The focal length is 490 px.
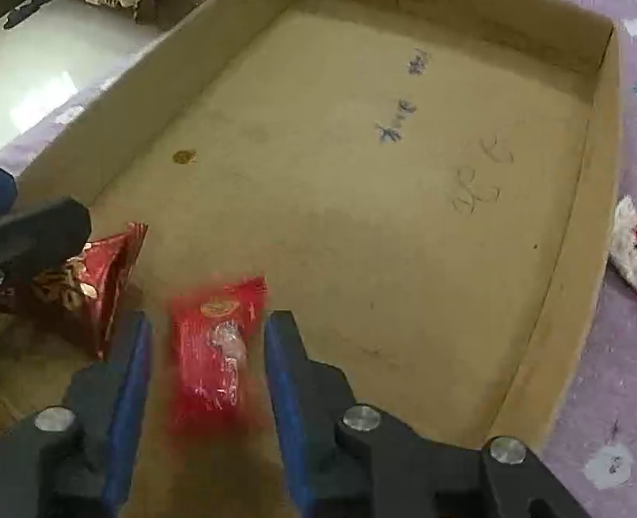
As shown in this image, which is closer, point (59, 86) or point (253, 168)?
point (253, 168)

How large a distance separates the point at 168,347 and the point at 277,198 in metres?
0.074

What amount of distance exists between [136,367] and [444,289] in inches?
4.46

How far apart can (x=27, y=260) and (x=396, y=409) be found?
0.390ft

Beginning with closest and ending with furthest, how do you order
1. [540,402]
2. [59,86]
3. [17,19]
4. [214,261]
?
[540,402] → [214,261] → [59,86] → [17,19]

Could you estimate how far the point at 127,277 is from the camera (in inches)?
7.20

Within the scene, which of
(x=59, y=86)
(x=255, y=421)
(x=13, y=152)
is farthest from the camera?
(x=59, y=86)

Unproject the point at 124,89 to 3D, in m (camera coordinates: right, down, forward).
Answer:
(-0.088, -0.078, 0.201)

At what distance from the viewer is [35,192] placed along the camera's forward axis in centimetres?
17.9

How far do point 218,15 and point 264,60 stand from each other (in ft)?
0.116

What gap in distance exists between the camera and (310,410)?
0.086 meters

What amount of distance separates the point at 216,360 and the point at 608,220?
0.440 feet

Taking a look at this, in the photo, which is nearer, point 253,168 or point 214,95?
point 253,168

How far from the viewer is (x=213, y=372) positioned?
147mm

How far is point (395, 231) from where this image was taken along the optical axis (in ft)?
0.605

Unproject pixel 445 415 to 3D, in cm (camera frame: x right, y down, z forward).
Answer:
(4.3, 5.1, 15.0)

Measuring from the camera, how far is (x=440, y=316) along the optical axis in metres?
0.167

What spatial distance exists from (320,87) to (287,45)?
0.141 feet

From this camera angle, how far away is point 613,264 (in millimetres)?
168

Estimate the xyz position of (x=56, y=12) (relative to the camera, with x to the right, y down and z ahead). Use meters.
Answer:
(-1.309, -1.267, 1.996)

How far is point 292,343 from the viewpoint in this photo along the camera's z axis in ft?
0.344

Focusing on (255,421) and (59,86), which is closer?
(255,421)

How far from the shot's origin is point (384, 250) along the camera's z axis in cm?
18.1
